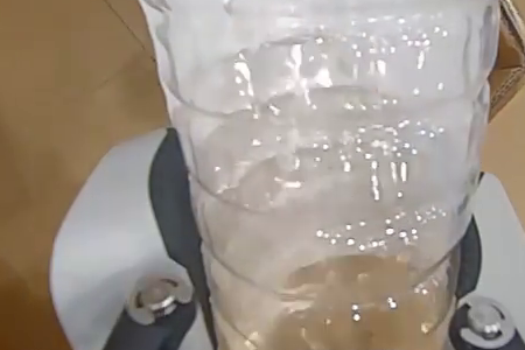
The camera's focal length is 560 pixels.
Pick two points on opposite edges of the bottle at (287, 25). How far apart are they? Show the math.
Physical size ≈ 6.0 cm
Opposite edges: (142, 7), (496, 53)
Apparent size = √((496 - 142)² + (53 - 7)²) = 357 px
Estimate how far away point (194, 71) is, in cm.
9.1
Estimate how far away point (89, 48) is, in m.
0.326
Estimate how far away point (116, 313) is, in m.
0.097
